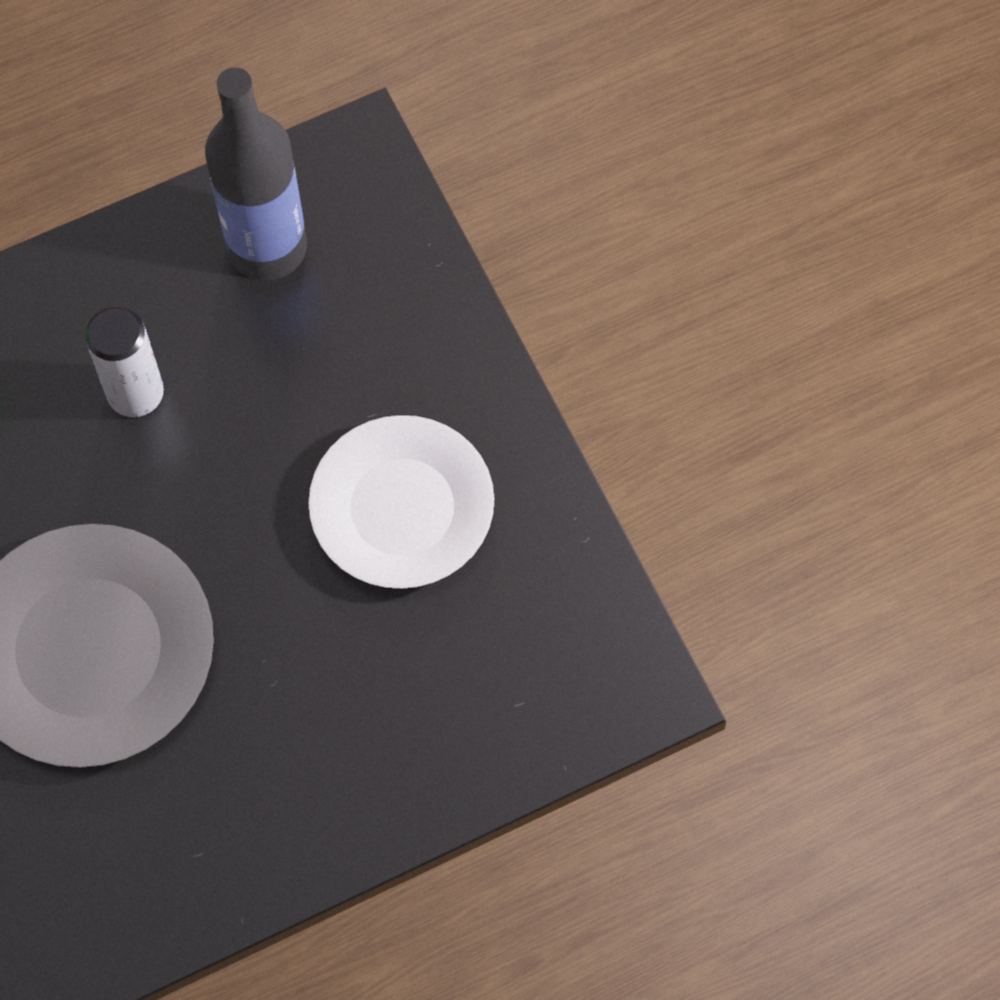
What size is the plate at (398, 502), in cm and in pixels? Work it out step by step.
Real size ≈ 16.7 cm
Endpoints: (309, 502), (493, 502)
Size in pixels = 493 - 309 = 184 px
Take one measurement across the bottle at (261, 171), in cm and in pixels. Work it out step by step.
Real size ≈ 7.5 cm
Endpoints: (211, 183), (293, 164)
Size in pixels = √((293 - 211)² + (183 - 164)²) = 84 px
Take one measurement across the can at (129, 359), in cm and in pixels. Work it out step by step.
Real size ≈ 5.1 cm
Endpoints: (97, 371), (152, 352)
Size in pixels = √((152 - 97)² + (371 - 352)²) = 58 px
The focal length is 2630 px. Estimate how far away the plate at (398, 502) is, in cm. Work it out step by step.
Depth = focal length × real size / size in pixels = 2630 × 16.7 / 184 = 238.7 cm
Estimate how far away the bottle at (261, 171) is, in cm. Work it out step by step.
Depth = focal length × real size / size in pixels = 2630 × 7.5 / 84 = 234.8 cm
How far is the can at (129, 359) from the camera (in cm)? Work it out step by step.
Depth = focal length × real size / size in pixels = 2630 × 5.1 / 58 = 231.3 cm
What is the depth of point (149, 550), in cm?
237.5
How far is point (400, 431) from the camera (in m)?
2.415
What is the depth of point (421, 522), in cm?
239.3
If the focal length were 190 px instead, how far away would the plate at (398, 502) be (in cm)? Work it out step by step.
Depth = focal length × real size / size in pixels = 190 × 16.7 / 184 = 17.2 cm
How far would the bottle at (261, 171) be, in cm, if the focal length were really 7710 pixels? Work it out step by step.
Depth = focal length × real size / size in pixels = 7710 × 7.5 / 84 = 688.4 cm
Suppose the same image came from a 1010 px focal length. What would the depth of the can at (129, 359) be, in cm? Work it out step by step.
Depth = focal length × real size / size in pixels = 1010 × 5.1 / 58 = 88.8 cm
